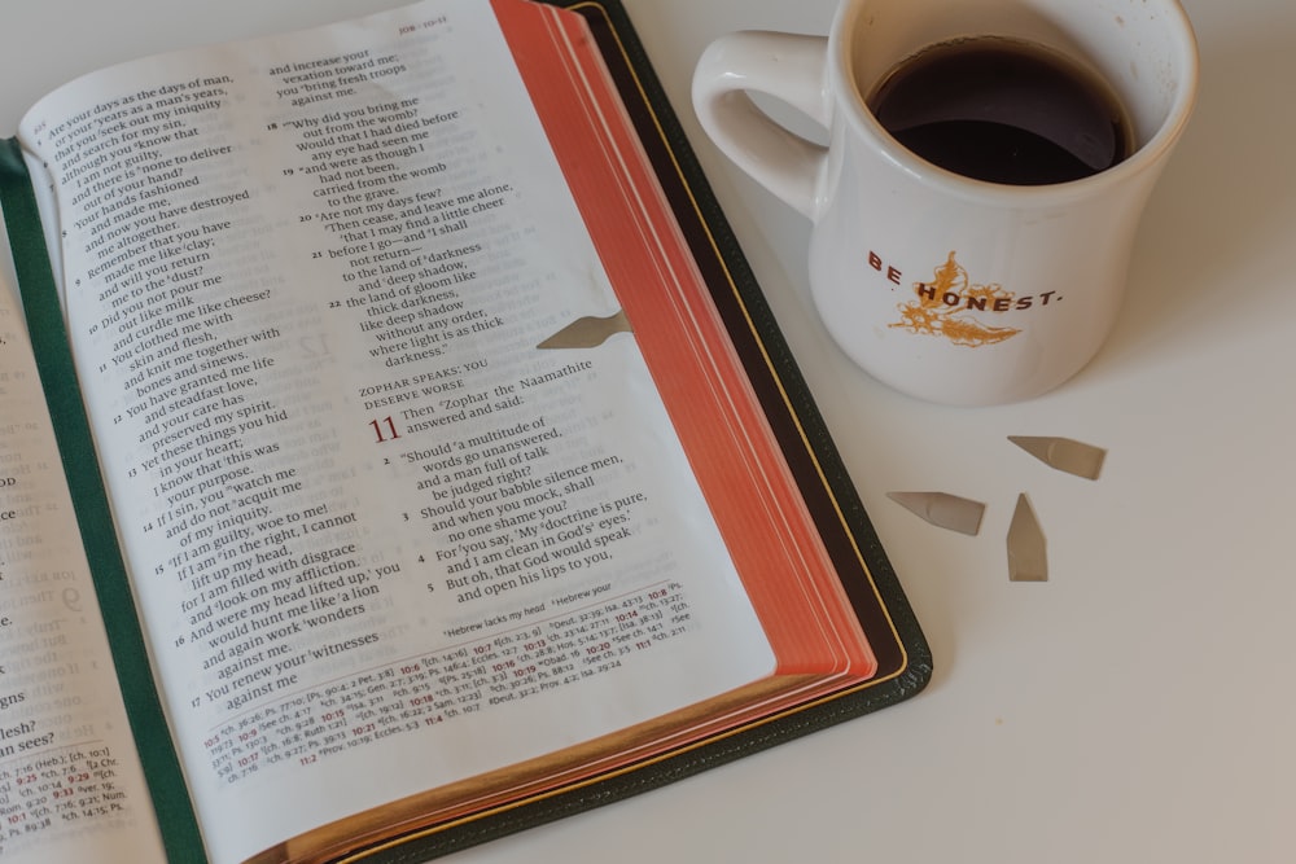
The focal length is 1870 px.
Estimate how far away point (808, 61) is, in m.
0.443
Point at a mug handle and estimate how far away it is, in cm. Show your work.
Pixel: (753, 125)
Opposite edges: (740, 33), (811, 219)
Size in the image = √((811 − 740)² + (219 − 33)²) = 199 px
Real size ≈ 4.9 cm
Depth = focal length × real size / size in the image = 1870 × 4.9 / 199 = 46.0 cm
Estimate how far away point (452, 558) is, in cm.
47.0
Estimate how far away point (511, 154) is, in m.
0.524
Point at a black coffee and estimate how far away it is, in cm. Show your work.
Pixel: (1002, 112)
Opposite edges: (875, 91), (1132, 137)
Size in the image = √((1132 − 875)² + (137 − 91)²) = 261 px
Real size ≈ 6.5 cm
Depth = focal length × real size / size in the image = 1870 × 6.5 / 261 = 46.6 cm
